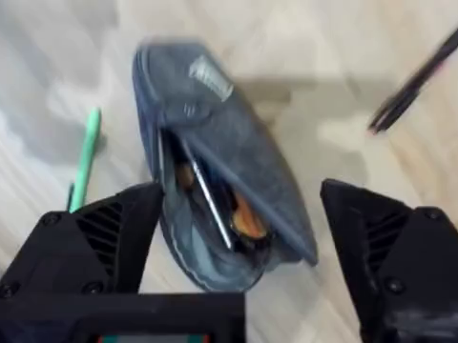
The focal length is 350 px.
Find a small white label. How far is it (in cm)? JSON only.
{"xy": [202, 70], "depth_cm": 28.6}
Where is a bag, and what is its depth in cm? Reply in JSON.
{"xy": [218, 165], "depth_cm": 25.5}
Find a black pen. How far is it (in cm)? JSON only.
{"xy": [398, 103], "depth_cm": 32.6}
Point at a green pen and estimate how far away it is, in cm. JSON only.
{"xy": [79, 189], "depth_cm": 35.7}
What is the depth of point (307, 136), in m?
0.344
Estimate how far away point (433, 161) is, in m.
0.347
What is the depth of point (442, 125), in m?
0.338
